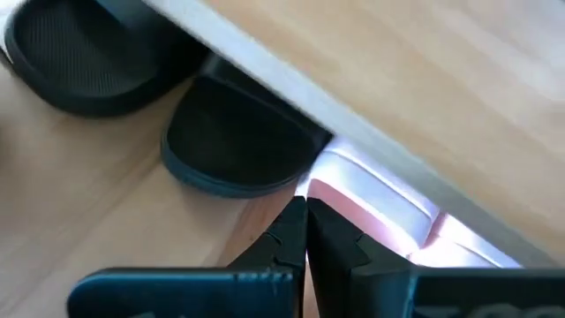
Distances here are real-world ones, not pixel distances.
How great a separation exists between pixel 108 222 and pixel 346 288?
18.2 centimetres

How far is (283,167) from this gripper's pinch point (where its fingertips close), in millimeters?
97

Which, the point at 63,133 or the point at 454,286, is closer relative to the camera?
the point at 454,286

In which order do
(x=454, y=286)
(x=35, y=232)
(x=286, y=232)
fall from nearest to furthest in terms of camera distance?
(x=454, y=286) → (x=286, y=232) → (x=35, y=232)

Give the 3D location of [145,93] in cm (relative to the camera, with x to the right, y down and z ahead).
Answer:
(-10.7, -5.2, 21.8)

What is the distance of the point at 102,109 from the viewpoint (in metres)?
0.205

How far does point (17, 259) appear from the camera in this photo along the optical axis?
163mm

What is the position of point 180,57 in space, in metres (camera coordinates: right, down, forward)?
(-0.086, -0.085, 0.235)

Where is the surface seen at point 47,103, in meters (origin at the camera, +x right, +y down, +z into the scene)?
(-0.170, -0.041, 0.202)

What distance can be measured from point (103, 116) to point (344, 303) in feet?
0.712

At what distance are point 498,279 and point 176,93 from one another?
0.247m

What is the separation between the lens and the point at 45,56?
20.0cm

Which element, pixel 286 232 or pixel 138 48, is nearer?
pixel 286 232

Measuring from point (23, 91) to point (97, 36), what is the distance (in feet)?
0.213

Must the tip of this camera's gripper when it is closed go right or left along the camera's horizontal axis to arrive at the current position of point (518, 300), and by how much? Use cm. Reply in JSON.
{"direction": "right", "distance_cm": 2.0}

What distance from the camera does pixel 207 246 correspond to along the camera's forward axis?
0.203 metres

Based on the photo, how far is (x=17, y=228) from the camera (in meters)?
0.168

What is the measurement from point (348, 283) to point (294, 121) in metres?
0.175

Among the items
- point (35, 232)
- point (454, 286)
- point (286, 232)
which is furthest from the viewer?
point (35, 232)

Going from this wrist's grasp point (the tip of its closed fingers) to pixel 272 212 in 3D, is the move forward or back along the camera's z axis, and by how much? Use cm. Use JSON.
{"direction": "forward", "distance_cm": 11.6}

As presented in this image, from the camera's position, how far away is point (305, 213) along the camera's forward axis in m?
0.088

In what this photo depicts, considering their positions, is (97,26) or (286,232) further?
(97,26)

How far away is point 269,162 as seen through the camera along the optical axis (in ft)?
0.665

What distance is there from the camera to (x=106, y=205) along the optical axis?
0.192 metres

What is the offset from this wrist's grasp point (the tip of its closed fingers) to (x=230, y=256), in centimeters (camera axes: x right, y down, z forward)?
(-4.9, 4.9, 9.5)

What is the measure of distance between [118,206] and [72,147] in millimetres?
54

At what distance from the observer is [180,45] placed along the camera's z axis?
0.774ft
